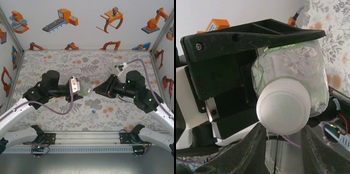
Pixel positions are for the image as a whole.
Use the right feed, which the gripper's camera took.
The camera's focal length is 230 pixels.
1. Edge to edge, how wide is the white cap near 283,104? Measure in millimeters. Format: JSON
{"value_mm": 31}
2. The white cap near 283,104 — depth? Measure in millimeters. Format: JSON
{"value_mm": 129}
